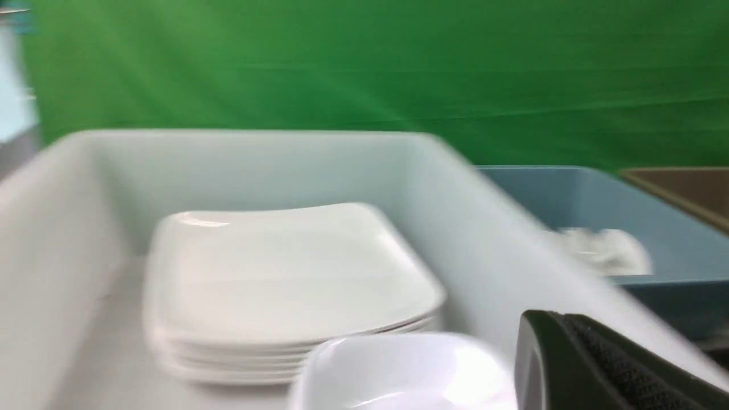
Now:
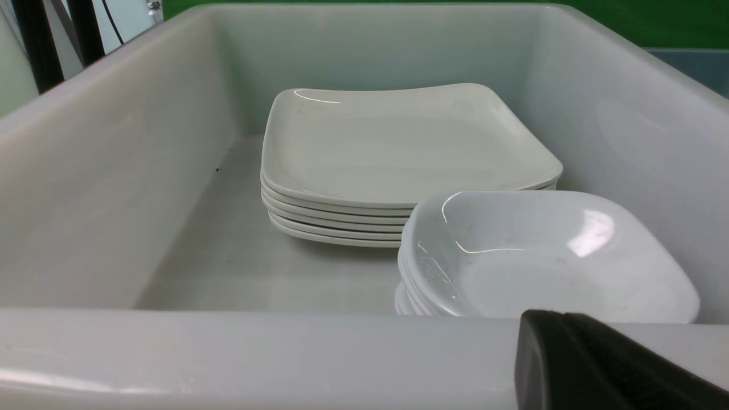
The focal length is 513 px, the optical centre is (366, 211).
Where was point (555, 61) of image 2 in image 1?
[428, 185]
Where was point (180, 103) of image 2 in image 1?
[60, 239]
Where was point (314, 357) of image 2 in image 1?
out of view
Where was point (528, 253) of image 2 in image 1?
[413, 396]
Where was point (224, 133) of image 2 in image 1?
[107, 258]
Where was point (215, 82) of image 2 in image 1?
[99, 207]
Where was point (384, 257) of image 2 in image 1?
[280, 392]
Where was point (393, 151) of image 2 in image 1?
[285, 277]
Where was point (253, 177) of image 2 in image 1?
[140, 306]
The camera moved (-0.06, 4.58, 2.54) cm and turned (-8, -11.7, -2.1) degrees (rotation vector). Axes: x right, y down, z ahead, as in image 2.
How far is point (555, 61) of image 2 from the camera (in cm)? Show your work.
Match in image 1: (428, 185)
Lens distortion: small
Corrected for the turn = (428, 185) rotated by (8, 11.7, 2.1) degrees = (543, 113)
Shift in y = 113 - 61 = 52 px
Pixels from centre = 113 - 211 = -98 px
Depth = (focal length × move down - pixels from centre × move ahead) / shift = (513 × 4.58 - (-98) × 2.54) / 52 = (2349.54 - (-248.92)) / 52 = 2598.46 / 52 = 50.0 cm
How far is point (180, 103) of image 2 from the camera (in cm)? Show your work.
Match in image 1: (60, 239)
Lens distortion: small
Corrected for the turn = (60, 239) rotated by (8, 11.7, 2.1) degrees = (188, 159)
Shift in y = 159 - 103 = 56 px
Pixels from centre = 159 - 211 = -52 px
Depth = (focal length × move down - pixels from centre × move ahead) / shift = (513 × 4.58 - (-52) × 2.54) / 56 = (2349.54 - (-132.08)) / 56 = 2481.62 / 56 = 44.3 cm
